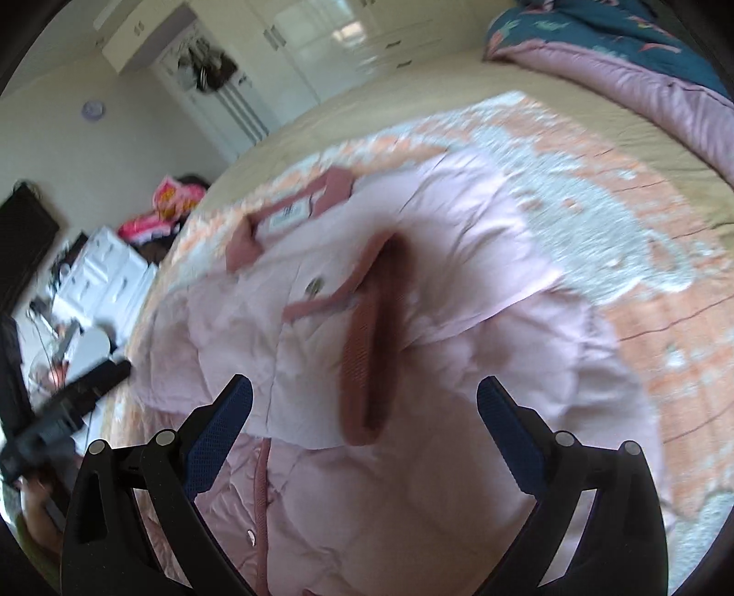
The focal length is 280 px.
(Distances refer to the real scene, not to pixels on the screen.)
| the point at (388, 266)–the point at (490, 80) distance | 76.0 cm |
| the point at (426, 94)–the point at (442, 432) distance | 83.3 cm |
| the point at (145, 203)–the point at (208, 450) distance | 246.7 cm |
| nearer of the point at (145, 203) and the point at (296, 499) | The point at (296, 499) |
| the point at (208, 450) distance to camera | 6.9 cm |
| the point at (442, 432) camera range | 14.9 cm |
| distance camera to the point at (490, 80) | 54.5 cm |
